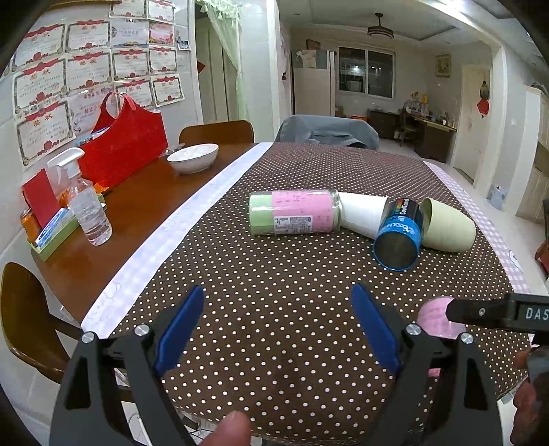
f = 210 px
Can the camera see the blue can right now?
Yes
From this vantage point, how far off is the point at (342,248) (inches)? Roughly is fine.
Around 12 in
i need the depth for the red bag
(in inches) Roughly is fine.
Around 24 in
